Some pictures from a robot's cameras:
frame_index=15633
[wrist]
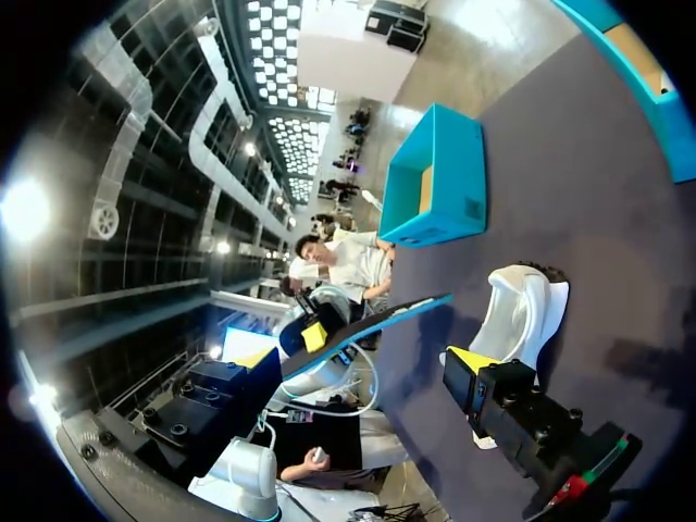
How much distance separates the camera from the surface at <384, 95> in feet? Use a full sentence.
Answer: The camera's distance to the surface at <384, 95> comes out to 15.4 feet.
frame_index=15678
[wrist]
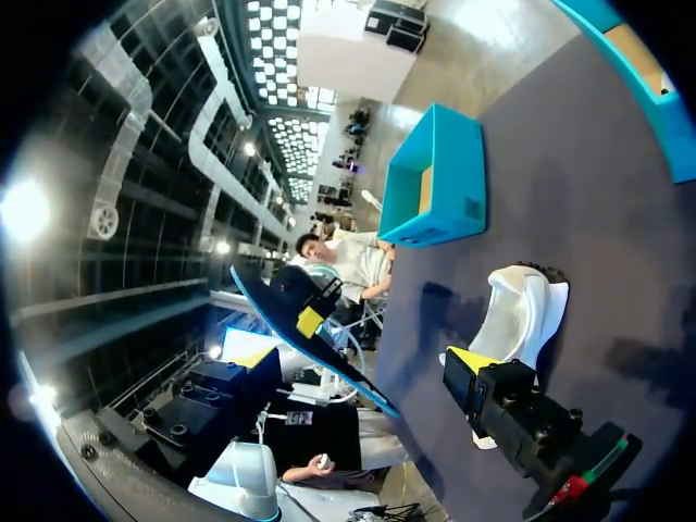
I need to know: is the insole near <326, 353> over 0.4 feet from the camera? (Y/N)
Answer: Y.
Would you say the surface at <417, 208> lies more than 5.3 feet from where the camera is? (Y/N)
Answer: N.
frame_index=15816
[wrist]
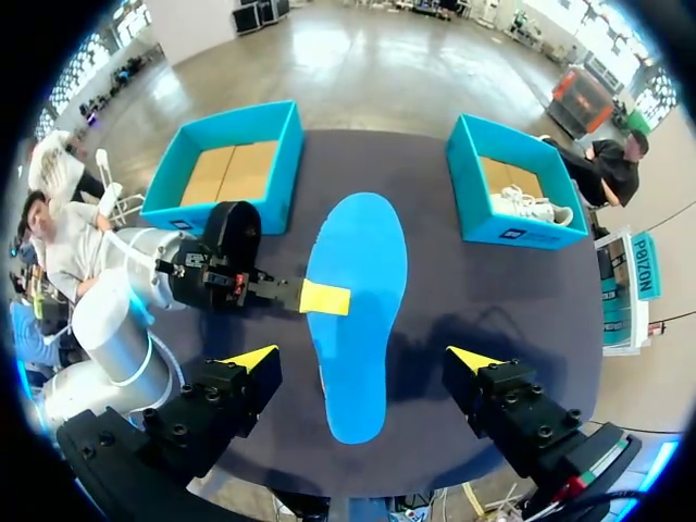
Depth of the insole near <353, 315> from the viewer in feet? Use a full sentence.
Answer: The insole near <353, 315> sits 0.6 feet from the camera.
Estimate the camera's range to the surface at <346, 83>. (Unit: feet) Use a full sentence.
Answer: The depth of the surface at <346, 83> is 5.8 feet.
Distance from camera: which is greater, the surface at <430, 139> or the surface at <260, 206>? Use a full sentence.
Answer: Out of the surface at <430, 139> and the surface at <260, 206>, the one further from the camera is the surface at <430, 139>.
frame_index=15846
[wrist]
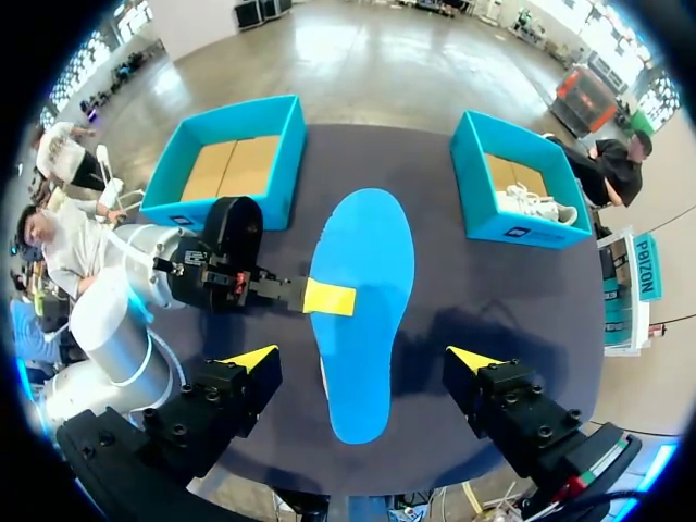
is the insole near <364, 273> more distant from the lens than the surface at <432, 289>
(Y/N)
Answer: N.
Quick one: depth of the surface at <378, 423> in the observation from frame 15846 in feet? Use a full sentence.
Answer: The camera's distance to the surface at <378, 423> in the observation from frame 15846 comes out to 0.6 feet.
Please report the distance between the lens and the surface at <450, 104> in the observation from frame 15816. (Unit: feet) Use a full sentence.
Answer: Along the camera's viewing axis, the surface at <450, 104> in the observation from frame 15816 is 5.8 feet out.
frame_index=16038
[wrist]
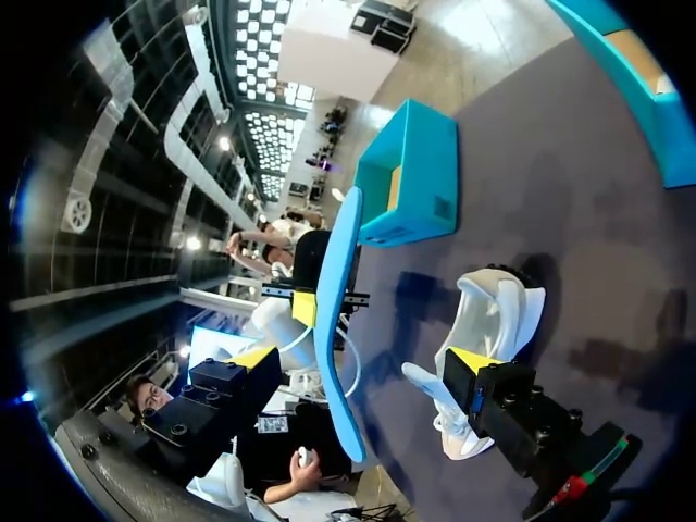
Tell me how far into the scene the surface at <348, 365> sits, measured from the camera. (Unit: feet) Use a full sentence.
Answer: The distance between the lens and the surface at <348, 365> is 2.9 feet.
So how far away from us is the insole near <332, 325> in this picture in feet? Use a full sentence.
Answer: The estimated depth of the insole near <332, 325> from the camera is 0.5 feet.
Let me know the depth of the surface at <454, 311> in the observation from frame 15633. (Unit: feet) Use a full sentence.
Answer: The surface at <454, 311> in the observation from frame 15633 has a depth from the camera of 1.7 feet.
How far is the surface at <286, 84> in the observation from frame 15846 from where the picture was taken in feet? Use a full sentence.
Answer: From the lens, the surface at <286, 84> in the observation from frame 15846 is about 5.5 feet away.
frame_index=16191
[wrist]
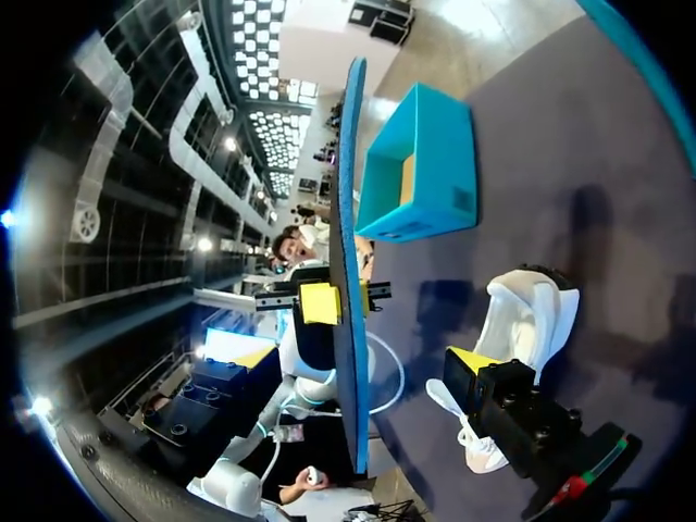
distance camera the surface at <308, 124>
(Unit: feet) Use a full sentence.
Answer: The surface at <308, 124> lies at roughly 21.6 feet from the camera.
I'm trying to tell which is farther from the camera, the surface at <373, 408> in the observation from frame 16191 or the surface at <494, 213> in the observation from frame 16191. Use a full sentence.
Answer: In terms of distance to the camera, between the surface at <373, 408> in the observation from frame 16191 and the surface at <494, 213> in the observation from frame 16191 the larger belongs to the surface at <373, 408> in the observation from frame 16191.
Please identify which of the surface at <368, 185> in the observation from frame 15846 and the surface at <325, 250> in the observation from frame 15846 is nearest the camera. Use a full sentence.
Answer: Of the surface at <325, 250> in the observation from frame 15846 and the surface at <368, 185> in the observation from frame 15846, the one nearer the lens is the surface at <325, 250> in the observation from frame 15846.
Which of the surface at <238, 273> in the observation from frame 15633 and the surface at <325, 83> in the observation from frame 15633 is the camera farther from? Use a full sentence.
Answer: Of the surface at <238, 273> in the observation from frame 15633 and the surface at <325, 83> in the observation from frame 15633, the one sitting further away is the surface at <238, 273> in the observation from frame 15633.
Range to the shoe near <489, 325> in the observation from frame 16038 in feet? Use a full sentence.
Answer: Seen from the camera, the shoe near <489, 325> in the observation from frame 16038 lies at a depth of 0.9 feet.
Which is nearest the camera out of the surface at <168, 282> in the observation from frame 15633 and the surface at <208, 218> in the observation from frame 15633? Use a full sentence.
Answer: In the comparison between the surface at <168, 282> in the observation from frame 15633 and the surface at <208, 218> in the observation from frame 15633, the closer to the camera is the surface at <168, 282> in the observation from frame 15633.
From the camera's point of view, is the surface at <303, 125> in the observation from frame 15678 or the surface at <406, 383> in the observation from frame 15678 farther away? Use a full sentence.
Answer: Seen from the camera, of the surface at <406, 383> in the observation from frame 15678 and the surface at <303, 125> in the observation from frame 15678 the further one is the surface at <303, 125> in the observation from frame 15678.
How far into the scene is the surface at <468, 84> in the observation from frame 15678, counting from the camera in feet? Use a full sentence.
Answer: The distance between the lens and the surface at <468, 84> in the observation from frame 15678 is 5.6 feet.
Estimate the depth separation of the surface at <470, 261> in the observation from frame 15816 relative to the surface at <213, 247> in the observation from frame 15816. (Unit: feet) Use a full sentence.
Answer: The extra depth of the surface at <470, 261> in the observation from frame 15816 over the surface at <213, 247> in the observation from frame 15816 is 1.1 feet.
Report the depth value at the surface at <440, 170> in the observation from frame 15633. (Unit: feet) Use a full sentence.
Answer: The depth at the surface at <440, 170> in the observation from frame 15633 is 1.3 feet.
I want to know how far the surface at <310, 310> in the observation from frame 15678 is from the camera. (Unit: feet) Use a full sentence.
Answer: The surface at <310, 310> in the observation from frame 15678 sits 0.9 feet from the camera.
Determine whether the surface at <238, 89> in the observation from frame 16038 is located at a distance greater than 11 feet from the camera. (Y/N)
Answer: Y.
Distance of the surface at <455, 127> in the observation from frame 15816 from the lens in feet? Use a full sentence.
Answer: The surface at <455, 127> in the observation from frame 15816 sits 1.6 feet from the camera.
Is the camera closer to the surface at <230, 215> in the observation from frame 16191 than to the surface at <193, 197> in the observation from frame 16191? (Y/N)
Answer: N.
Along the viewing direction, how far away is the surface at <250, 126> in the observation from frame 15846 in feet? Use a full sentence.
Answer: The surface at <250, 126> in the observation from frame 15846 appears at a camera distance of 1.6 feet.
